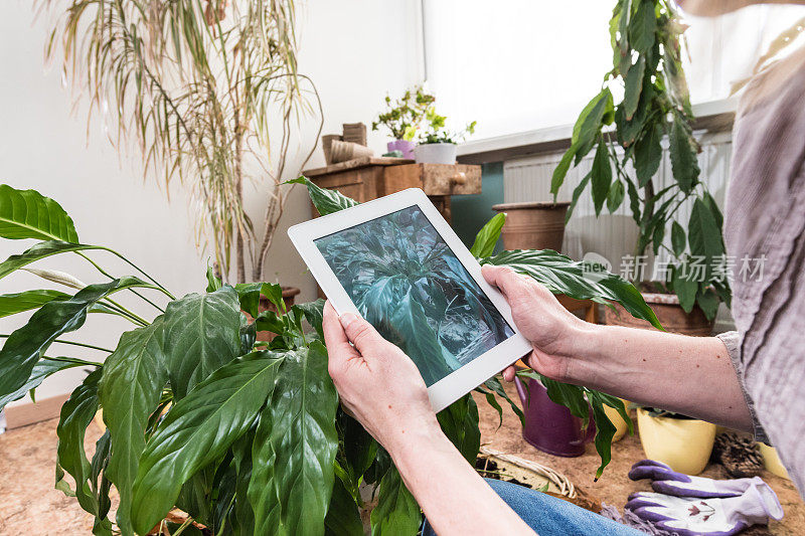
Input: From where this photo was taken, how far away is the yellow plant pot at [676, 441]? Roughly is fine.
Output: The yellow plant pot at [676, 441] sits about 41 in away.
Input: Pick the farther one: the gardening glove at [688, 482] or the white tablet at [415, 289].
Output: Farther: the gardening glove
